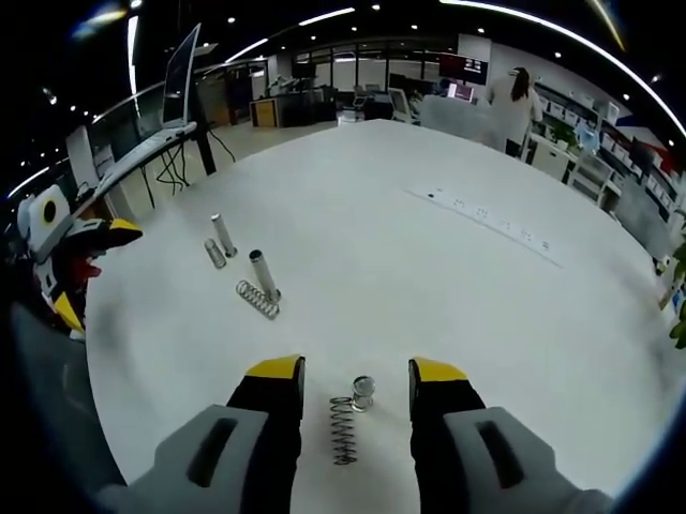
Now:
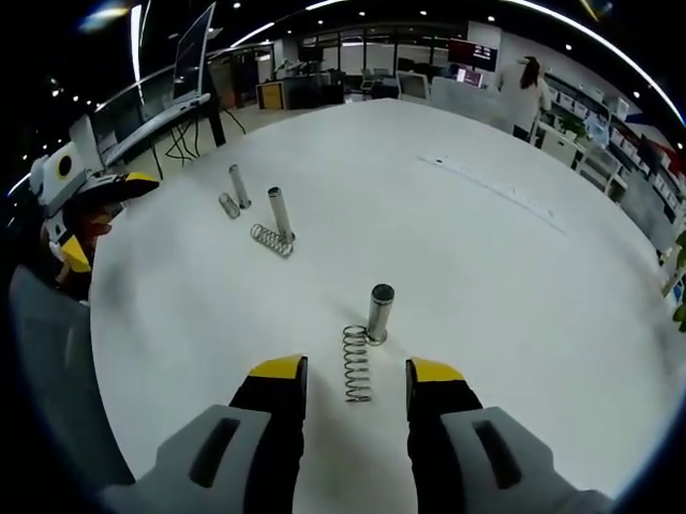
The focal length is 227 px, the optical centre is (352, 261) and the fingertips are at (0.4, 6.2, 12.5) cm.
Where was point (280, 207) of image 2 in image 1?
[263, 271]
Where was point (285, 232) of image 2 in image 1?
[270, 292]
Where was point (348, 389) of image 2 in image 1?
[335, 454]
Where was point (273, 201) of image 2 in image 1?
[256, 266]
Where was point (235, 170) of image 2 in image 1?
[219, 221]
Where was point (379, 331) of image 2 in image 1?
[365, 400]
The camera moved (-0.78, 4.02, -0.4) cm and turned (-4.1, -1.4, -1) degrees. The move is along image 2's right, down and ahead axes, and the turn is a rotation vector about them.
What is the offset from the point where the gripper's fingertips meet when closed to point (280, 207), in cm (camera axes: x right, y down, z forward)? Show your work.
In image 1: (263, 271)
Lens distortion: too large to triangulate
Estimated depth ~ 18.6 cm
Right of the camera ~ -6.2 cm
Down from the camera ~ -4.7 cm
From the fingertips = (right, down, depth) - fingertips = (-6.2, -4.7, 18.6) - (0.4, 6.2, 12.5) = (-6.6, -10.9, 6.1) cm
Would closing now pinch that exact spot? no
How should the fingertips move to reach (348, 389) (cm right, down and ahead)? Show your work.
In image 1: (335, 454)
Lens distortion: too large to triangulate
Estimated depth ~ 13.1 cm
Right of the camera ~ -0.2 cm
Down from the camera ~ 8.3 cm
From the fingertips = (right, down, depth) - fingertips = (-0.2, 8.3, 13.1) - (0.4, 6.2, 12.5) = (-0.6, 2.1, 0.6) cm
Would closing now pinch that exact spot? no
